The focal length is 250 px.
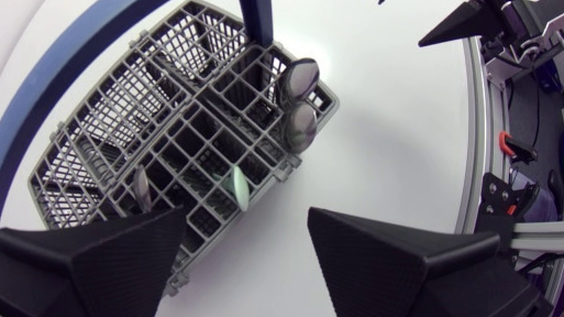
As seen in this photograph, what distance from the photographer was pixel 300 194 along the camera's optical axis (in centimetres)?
26.8

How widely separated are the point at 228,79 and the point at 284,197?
0.15 m

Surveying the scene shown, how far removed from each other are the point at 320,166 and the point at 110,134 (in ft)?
0.69

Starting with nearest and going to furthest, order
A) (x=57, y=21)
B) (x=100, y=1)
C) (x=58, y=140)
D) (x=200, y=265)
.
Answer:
(x=100, y=1)
(x=58, y=140)
(x=200, y=265)
(x=57, y=21)

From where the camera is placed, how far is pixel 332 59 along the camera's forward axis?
299mm

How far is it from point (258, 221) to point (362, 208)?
118mm

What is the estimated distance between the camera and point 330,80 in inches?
11.56

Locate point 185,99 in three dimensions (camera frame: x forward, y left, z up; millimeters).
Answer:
(146, 61, 38)

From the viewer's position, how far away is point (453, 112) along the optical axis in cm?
31.1

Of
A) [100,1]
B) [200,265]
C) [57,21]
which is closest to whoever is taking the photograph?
[100,1]

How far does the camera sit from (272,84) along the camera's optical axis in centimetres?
15.6

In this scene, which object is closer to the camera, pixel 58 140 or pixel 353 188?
pixel 58 140

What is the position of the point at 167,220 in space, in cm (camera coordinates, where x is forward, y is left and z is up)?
(9.0, 4.5, -2.5)

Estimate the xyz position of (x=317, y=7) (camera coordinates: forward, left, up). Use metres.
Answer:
(0.313, -0.058, 0.218)

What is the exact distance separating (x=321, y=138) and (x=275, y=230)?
11.4 centimetres

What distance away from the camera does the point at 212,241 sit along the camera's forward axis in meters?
0.14

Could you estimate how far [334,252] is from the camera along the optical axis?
90 millimetres

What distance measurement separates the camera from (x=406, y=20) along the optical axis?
1.084 feet

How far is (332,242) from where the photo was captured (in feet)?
0.30

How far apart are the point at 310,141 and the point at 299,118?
15mm

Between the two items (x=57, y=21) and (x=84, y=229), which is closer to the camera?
(x=84, y=229)

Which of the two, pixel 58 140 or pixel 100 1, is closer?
pixel 100 1
